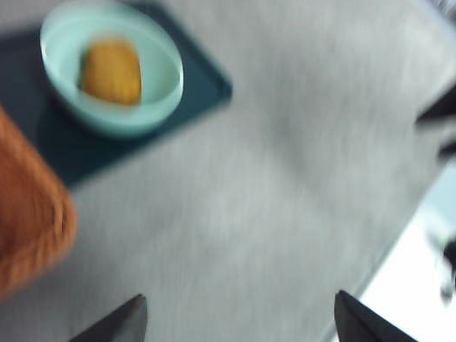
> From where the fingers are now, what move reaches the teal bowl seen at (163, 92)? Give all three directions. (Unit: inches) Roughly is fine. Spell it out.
left by three inches; up by two inches; forward by twelve inches
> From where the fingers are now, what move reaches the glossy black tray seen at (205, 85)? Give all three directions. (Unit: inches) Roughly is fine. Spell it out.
left by two inches; up by two inches; forward by fifteen inches
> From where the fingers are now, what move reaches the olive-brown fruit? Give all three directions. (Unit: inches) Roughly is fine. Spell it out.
left by five inches; up by two inches; forward by eleven inches
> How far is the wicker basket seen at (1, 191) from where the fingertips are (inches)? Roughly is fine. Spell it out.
ten inches
